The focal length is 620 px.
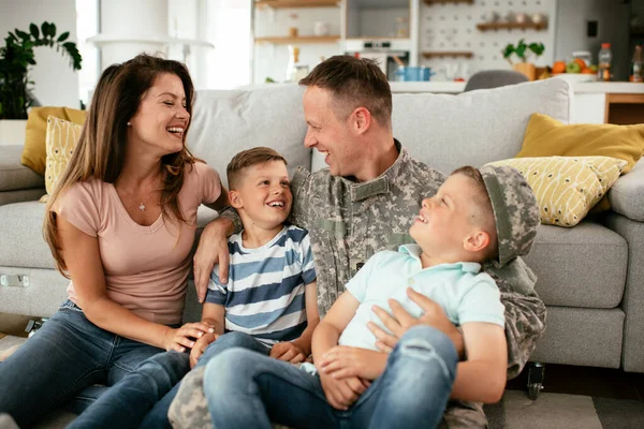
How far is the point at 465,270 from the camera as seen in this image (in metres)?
1.21

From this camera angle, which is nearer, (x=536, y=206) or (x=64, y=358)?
(x=536, y=206)

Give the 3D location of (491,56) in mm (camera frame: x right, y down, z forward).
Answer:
(2051, -1921, 7543)

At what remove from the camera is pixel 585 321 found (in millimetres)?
1876

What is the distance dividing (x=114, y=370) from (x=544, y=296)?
1245mm

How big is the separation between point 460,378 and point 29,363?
3.33 ft

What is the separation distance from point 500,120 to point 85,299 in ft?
5.49

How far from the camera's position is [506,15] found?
7383mm

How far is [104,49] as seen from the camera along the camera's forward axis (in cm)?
578

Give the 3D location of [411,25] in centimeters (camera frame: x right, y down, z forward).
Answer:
(106, -223, 733)

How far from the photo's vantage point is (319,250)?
1613 mm

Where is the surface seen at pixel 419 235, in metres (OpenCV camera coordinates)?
(0.19, 0.04, 1.24)

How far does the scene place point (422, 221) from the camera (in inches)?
49.4

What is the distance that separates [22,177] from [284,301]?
160cm

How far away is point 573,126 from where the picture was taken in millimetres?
2365

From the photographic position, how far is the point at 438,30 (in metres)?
7.57

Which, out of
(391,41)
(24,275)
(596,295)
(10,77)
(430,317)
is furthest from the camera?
(391,41)

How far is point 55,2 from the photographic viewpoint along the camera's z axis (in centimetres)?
633

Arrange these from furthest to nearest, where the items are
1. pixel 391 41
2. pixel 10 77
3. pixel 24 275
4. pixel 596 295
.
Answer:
pixel 391 41 → pixel 10 77 → pixel 24 275 → pixel 596 295

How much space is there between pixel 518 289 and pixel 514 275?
3cm

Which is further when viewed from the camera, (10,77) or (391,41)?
(391,41)

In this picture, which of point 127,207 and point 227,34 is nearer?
point 127,207

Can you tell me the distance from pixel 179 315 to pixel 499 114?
57.9 inches
